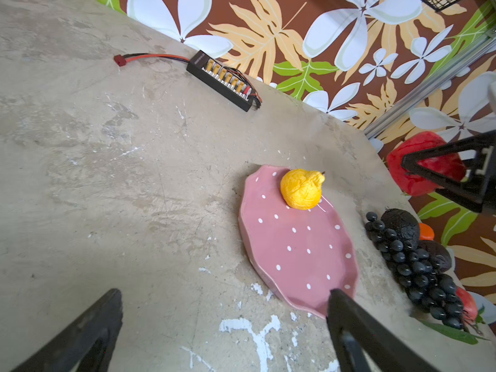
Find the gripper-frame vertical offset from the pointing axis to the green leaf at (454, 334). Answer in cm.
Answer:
23.8 centimeters down
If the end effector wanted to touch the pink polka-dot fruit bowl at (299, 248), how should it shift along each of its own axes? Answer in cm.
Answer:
10.0 centimeters right, then 11.0 centimeters down, then 14.9 centimeters forward
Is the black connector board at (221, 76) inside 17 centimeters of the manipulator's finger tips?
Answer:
no
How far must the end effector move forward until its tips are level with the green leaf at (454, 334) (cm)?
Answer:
11.9 centimeters
